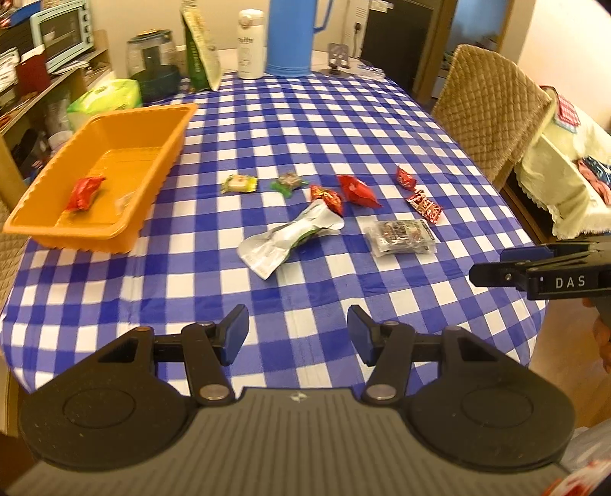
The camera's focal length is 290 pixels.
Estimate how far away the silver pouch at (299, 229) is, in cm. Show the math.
Physical size: about 10.8 cm
Edge pixels: (246, 265), (330, 209)
Apparent size = sqrt((330 - 246)^2 + (265 - 209)^2) = 101 px
Distance = focal length * physical size / apparent size = 290 * 10.8 / 101 = 31.0 cm
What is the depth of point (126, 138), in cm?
39.5
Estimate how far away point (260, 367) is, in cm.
22.4
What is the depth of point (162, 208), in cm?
32.9
